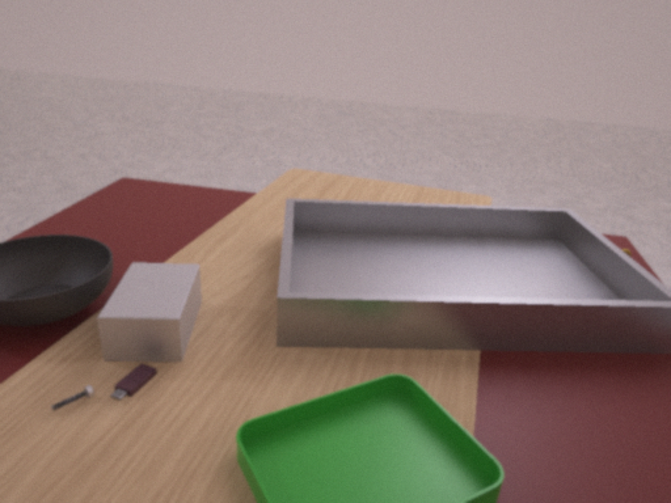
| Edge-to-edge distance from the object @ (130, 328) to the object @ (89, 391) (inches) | 1.3 |
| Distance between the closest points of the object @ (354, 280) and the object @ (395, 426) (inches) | 2.0 |
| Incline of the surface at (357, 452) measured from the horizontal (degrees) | 0 |
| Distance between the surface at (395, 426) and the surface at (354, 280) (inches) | 7.0 |
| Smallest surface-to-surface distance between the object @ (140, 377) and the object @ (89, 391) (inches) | 0.4 |
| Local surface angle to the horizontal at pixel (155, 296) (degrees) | 0 |
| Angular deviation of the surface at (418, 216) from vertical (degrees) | 0 |
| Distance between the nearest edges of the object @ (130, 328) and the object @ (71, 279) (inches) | 0.6 |
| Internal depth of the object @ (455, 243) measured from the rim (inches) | 1.4 |
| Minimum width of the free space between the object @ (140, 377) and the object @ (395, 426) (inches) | 3.4 |
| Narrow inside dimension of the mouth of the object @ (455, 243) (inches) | 7.7 |
